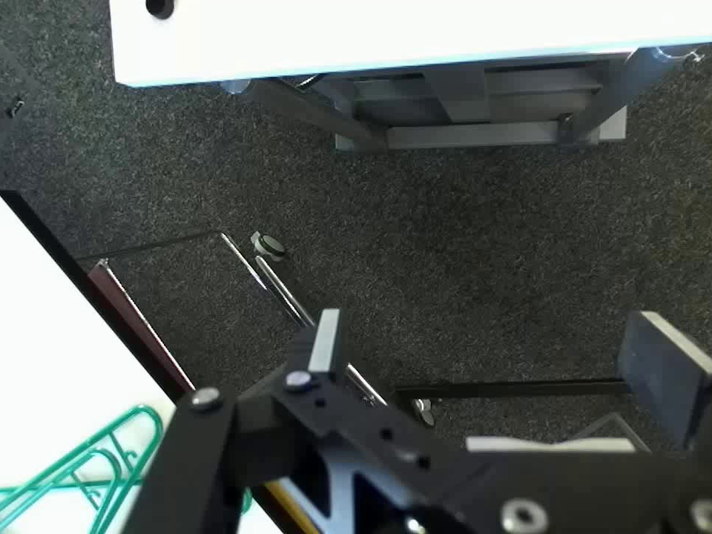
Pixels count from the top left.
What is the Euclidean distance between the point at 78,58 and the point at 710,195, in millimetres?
1591
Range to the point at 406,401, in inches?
43.1
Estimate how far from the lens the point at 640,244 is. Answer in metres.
1.062
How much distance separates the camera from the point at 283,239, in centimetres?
129.3
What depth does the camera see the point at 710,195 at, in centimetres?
101.5
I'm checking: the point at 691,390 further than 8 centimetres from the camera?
Yes.
